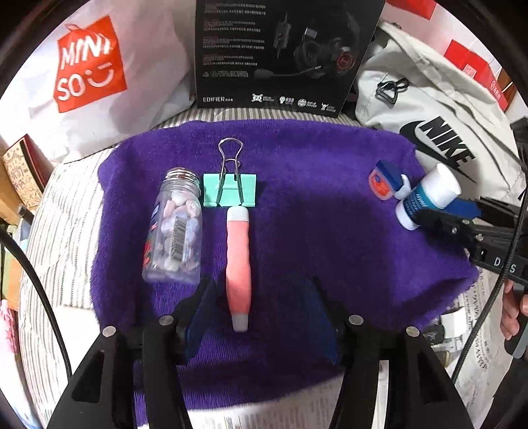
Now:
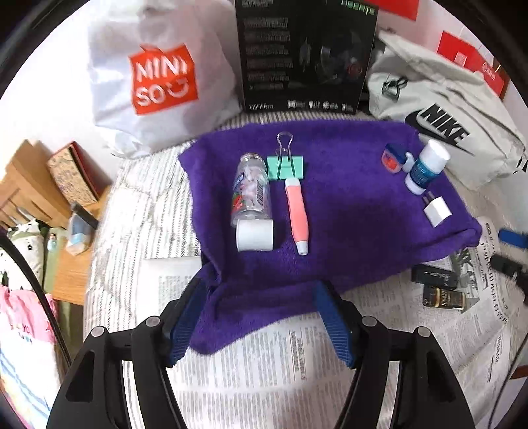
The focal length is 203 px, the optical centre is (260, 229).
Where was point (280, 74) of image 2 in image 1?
[246, 59]
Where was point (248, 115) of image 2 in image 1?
[201, 110]
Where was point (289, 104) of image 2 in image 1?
[254, 99]
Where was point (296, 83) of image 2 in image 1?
[265, 72]
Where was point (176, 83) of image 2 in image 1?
[97, 69]
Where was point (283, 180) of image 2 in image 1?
[225, 208]
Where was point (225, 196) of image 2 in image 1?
[141, 231]
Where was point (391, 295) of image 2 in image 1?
hidden
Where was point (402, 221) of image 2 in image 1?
[389, 271]
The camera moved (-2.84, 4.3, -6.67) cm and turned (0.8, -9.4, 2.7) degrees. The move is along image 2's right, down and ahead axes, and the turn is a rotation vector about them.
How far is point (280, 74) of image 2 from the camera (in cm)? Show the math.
Same point in image 1: (246, 59)
Lens distortion: too large to triangulate
Estimated depth ≈ 24.4 cm
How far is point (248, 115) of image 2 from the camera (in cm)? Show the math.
Same point in image 1: (201, 110)
Lens distortion: too large to triangulate
Estimated depth ≈ 31.0 cm
